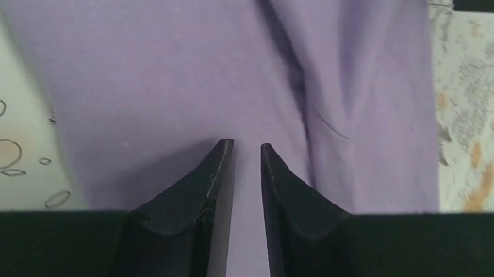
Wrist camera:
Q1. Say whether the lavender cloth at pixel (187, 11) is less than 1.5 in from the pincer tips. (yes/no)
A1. No

